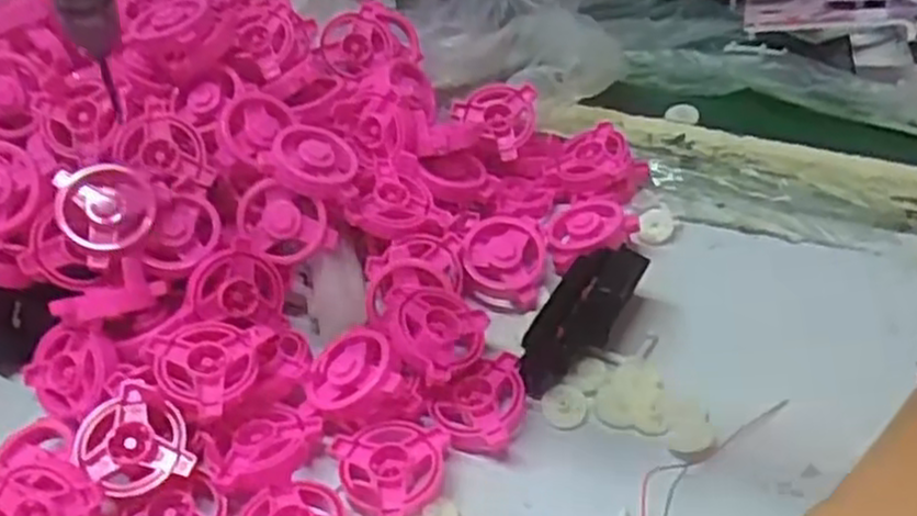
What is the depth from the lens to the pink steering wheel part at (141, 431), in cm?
38.4
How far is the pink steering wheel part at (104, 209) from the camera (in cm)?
42.9
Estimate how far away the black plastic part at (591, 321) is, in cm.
44.9
